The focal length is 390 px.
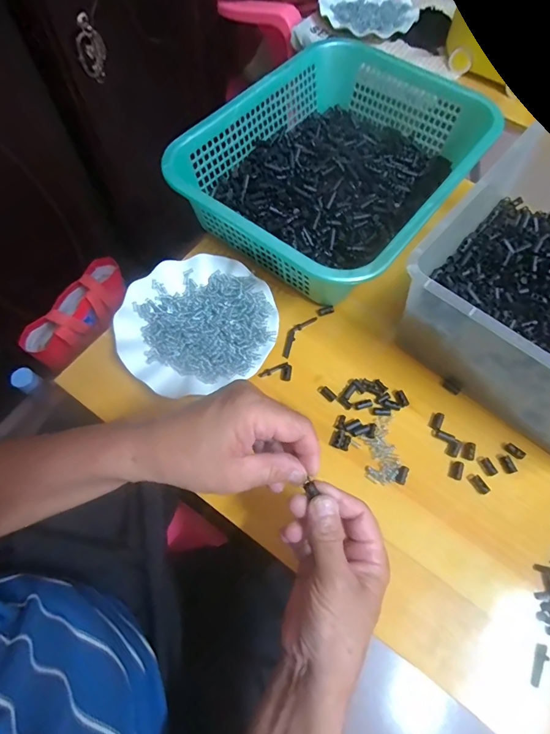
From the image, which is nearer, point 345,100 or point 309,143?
point 309,143

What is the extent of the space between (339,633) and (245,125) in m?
0.582

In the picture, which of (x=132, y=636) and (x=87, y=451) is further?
(x=132, y=636)

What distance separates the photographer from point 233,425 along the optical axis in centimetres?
26.1

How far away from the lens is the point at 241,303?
470 millimetres

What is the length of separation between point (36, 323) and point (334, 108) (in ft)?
2.195

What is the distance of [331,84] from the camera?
24.18 inches

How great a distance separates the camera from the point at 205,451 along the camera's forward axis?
0.848ft

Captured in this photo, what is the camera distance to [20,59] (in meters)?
0.533

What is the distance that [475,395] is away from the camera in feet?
1.372

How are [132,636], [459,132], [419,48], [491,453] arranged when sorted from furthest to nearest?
[419,48] > [459,132] > [491,453] > [132,636]

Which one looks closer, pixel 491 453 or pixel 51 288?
pixel 491 453

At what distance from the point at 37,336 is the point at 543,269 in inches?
34.07

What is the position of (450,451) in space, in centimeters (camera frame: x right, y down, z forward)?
(18.8, 9.1, 42.2)

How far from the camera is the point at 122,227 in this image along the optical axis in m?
0.885

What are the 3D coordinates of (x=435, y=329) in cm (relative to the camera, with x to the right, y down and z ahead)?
(16.3, -3.8, 40.1)

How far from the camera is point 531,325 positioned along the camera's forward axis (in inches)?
17.78

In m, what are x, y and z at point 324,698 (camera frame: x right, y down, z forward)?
(0.031, 0.209, 0.248)

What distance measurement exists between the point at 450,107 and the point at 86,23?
0.535 m

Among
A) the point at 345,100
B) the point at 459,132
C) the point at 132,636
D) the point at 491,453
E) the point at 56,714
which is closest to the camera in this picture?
the point at 56,714

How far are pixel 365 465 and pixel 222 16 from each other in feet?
2.959

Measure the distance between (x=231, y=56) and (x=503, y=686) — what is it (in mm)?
1117

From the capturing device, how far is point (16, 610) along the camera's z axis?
1.026 ft
